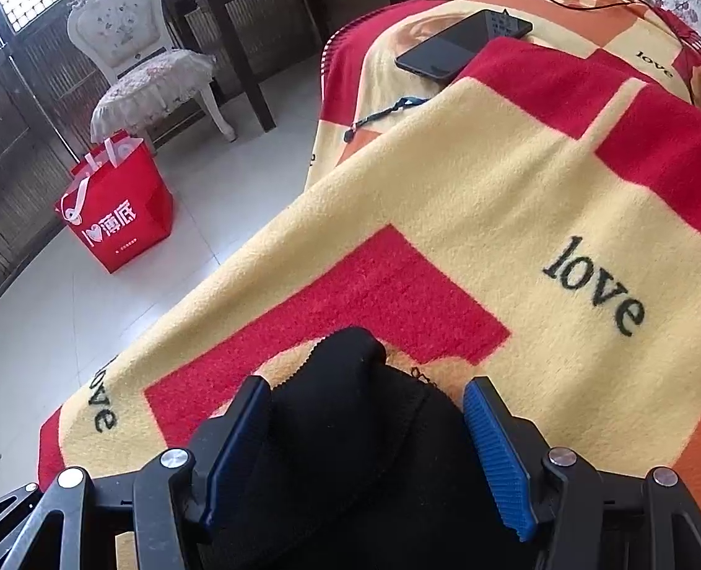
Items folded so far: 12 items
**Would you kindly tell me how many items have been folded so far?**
12 items

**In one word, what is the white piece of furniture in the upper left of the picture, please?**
Chair

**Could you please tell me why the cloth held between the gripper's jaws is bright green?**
The cloth between the gripper's jaws is actually black, not bright green.

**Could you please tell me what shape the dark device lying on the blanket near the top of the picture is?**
Rectangular with rounded corners

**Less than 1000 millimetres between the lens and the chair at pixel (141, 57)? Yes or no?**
No.

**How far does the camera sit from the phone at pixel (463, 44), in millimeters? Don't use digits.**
Three hundred twenty-seven millimetres.

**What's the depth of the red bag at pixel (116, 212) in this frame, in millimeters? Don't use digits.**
One thousand forty-four millimetres.

